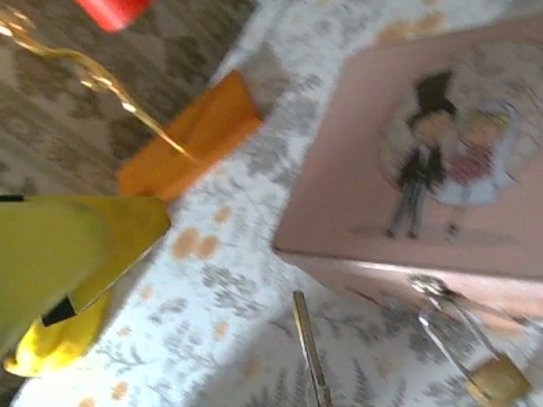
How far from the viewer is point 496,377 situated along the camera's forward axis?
0.941 feet

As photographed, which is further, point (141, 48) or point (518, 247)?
point (141, 48)

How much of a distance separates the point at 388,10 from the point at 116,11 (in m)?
0.275

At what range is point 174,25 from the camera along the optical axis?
0.800 metres

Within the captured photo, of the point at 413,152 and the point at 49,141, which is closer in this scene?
the point at 413,152

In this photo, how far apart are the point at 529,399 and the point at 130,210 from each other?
0.240m

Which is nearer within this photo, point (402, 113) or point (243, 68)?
point (402, 113)

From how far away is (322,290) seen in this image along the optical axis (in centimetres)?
43.3

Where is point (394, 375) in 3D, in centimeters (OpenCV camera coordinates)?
(8.3, 11.7, 35.1)

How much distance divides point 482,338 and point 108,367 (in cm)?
39.4

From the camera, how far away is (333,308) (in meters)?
0.416

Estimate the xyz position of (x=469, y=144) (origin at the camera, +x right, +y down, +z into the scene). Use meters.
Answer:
(0.114, -0.034, 0.305)

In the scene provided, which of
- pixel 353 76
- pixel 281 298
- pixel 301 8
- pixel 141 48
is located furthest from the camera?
pixel 141 48

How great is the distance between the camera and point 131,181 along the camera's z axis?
0.709m

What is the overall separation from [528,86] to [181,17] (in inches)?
23.85

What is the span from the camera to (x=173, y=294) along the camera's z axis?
559 mm

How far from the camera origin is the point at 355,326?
393mm

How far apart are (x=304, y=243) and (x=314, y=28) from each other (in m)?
0.391

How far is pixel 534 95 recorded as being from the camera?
294 millimetres

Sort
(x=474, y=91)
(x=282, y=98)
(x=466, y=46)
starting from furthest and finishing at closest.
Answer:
(x=282, y=98) > (x=466, y=46) > (x=474, y=91)

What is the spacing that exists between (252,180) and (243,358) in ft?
0.657

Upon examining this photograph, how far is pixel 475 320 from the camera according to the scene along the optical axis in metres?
0.328

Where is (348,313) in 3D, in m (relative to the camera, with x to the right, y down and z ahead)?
(0.059, 0.084, 0.404)
